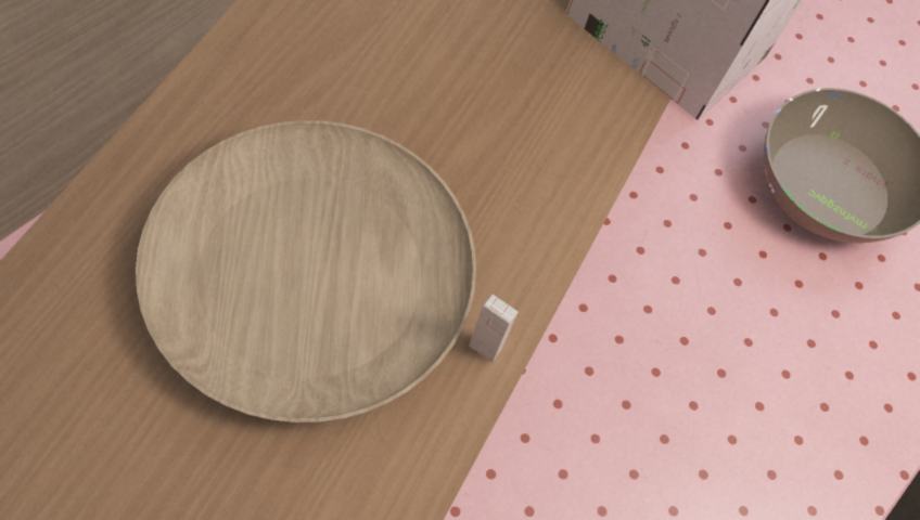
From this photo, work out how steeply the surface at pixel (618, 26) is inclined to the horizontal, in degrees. Approximately 90°
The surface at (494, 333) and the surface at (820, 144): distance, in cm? Approximately 30.8 cm
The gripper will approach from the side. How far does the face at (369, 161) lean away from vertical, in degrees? Approximately 64°
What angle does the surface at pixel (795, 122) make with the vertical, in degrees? Approximately 32°
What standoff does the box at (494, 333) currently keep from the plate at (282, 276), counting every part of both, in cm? Approximately 0.7 cm
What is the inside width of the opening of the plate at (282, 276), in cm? Approximately 20.2 cm
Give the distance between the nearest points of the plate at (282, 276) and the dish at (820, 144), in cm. Approximately 21.0 cm
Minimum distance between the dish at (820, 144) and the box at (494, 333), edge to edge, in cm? Approximately 21.6 cm
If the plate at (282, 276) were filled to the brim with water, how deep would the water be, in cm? Approximately 1.9 cm
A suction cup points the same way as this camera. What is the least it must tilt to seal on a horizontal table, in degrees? Approximately 27°
